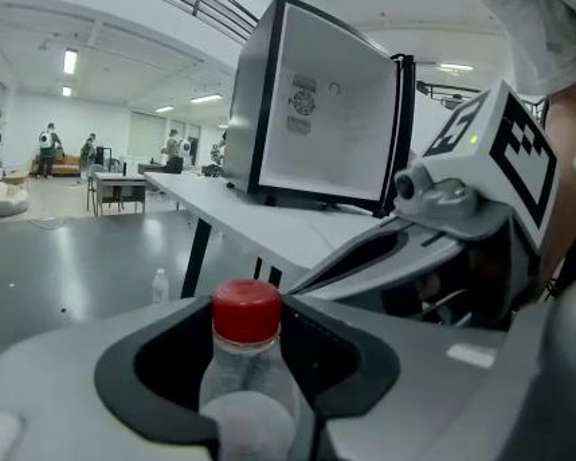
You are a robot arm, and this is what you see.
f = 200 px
Pick the farther one: the spot at pixel (81,67) or the white table near (263,229). Format: JSON
=> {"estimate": "spot at pixel (81,67)"}
From this vantage point, how far off is the spot at pixel (124,34)? Measure in meters. Format: JSON
=> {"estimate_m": 1.42}
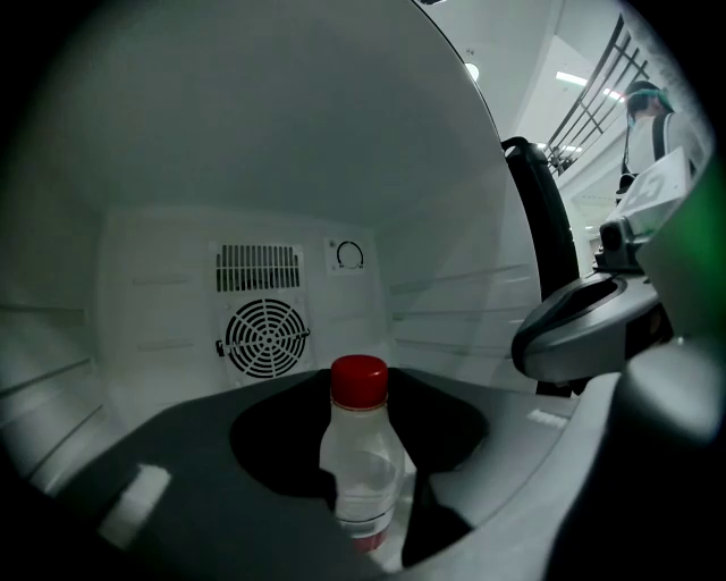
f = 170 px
Pick the farther one: the spot at pixel (448,268) or the spot at pixel (396,359). Format: JSON
=> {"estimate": "spot at pixel (396,359)"}
From this vantage point, how far off is the spot at pixel (306,362)? Measure in meters. Format: JSON
=> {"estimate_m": 0.19}
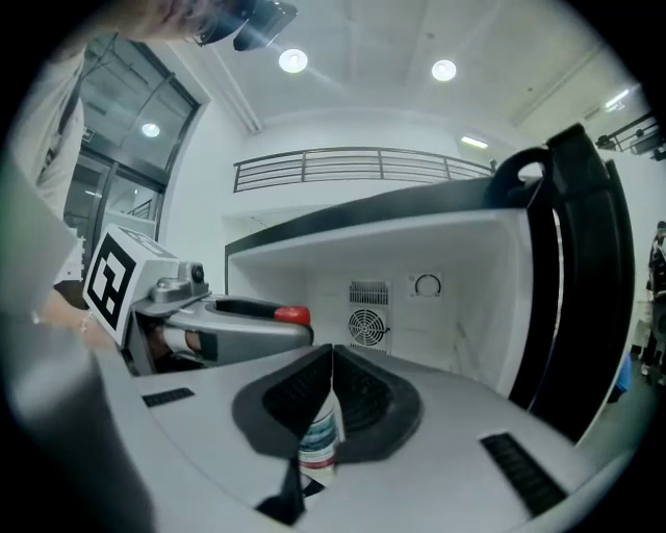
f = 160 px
Pick the farther one: the fan grille near (365,326) or the spot at pixel (435,141). Format: JSON
=> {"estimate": "spot at pixel (435,141)"}
From this vantage point, how far off is the spot at pixel (206,214)? Measure in meters. Format: JSON
=> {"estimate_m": 2.28}
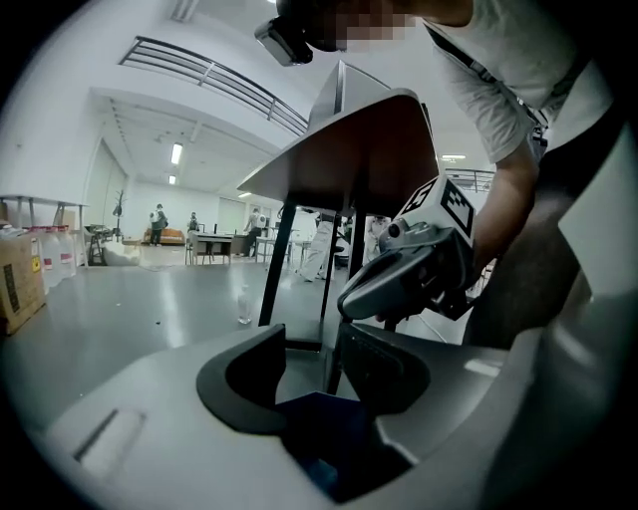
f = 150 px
Pick the farther one: the spot at pixel (268,182) or the dark-topped table near (349,148). Format: JSON
=> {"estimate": "spot at pixel (268,182)"}
From this vantage point, how far off is the spot at pixel (338,172)? Measure in meters. Format: JSON
=> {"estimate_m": 0.36}
